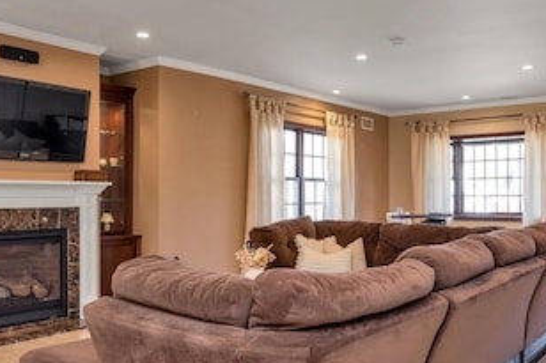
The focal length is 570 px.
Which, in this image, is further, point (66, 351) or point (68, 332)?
point (68, 332)

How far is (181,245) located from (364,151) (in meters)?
3.87

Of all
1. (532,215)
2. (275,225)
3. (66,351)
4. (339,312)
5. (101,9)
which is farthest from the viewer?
(532,215)

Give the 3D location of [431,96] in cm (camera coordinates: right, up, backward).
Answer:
(229, 122, -795)

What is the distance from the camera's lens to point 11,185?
5.03 m

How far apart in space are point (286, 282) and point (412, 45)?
4.06 meters

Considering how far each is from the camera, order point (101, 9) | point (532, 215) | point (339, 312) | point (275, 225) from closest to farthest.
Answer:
point (339, 312) → point (101, 9) → point (275, 225) → point (532, 215)

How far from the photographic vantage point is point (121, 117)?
6.30m

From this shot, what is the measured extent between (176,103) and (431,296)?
4493mm

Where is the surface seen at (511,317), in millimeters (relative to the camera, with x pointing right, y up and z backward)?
(1367, -781, -3123)

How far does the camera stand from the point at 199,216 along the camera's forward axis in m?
6.41

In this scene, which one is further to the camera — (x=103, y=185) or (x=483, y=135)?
(x=483, y=135)

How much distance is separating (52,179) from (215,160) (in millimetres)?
1786

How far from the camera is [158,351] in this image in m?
1.95

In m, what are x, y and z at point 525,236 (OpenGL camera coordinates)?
(1.55, -0.34, -3.32)

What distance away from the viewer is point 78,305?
5.47 meters

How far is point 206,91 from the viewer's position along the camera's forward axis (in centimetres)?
652

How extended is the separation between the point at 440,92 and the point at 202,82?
3.30m

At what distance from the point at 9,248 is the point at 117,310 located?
3.43 meters

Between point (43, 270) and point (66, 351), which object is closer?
point (66, 351)

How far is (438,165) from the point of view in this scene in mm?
8831

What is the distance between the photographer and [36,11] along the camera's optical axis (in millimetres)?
4700

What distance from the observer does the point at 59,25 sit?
5069mm
